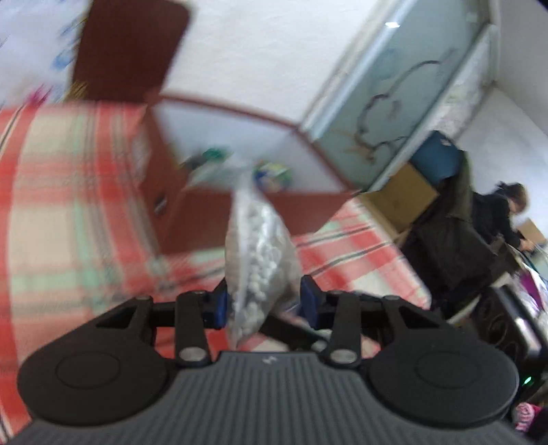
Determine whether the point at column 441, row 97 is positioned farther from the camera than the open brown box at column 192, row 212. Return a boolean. True
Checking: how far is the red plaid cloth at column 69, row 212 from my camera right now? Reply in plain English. The estimated depth of the red plaid cloth at column 69, row 212 from the camera is 21.5cm.
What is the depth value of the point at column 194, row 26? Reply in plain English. The camera is separated from the point at column 194, row 26 by 39.0cm.
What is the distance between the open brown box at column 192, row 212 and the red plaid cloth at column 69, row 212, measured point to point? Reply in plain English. The segment joining the open brown box at column 192, row 212 and the red plaid cloth at column 69, row 212 has a length of 15.1cm.
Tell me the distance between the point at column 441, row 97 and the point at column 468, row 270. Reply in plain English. The segment joining the point at column 441, row 97 and the point at column 468, row 270 has a length of 106.0cm.
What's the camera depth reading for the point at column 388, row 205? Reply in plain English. Relative to the camera, the point at column 388, row 205 sits at a depth of 150.9cm.
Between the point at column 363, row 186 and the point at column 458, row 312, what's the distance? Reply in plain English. The point at column 458, row 312 lies at a distance from the point at column 363, row 186 of about 106.9cm.
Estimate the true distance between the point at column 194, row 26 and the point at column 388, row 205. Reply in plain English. The point at column 194, row 26 and the point at column 388, row 205 are 148.2cm apart.
